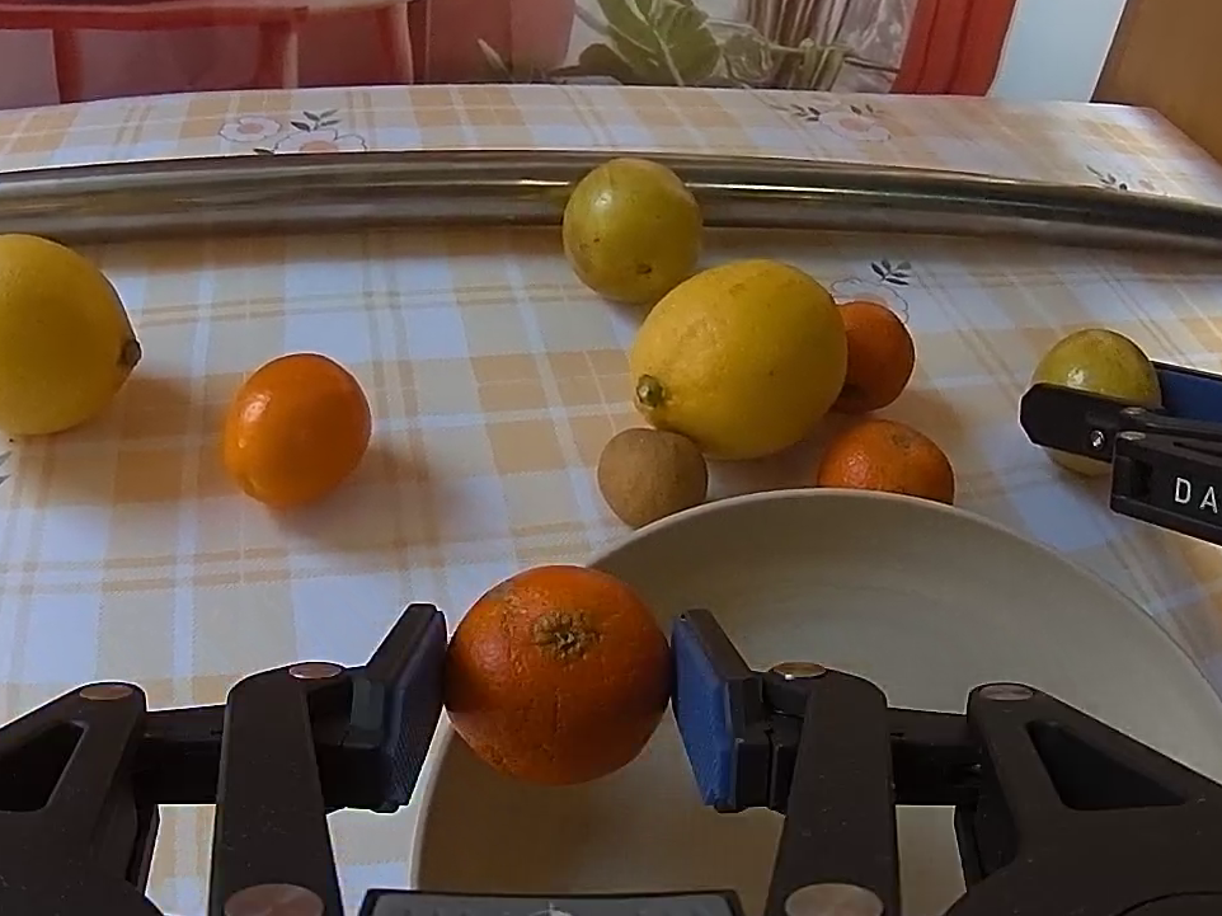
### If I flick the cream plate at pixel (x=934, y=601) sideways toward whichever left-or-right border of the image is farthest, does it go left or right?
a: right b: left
b

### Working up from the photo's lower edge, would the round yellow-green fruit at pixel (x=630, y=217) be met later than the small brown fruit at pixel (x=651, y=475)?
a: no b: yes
b

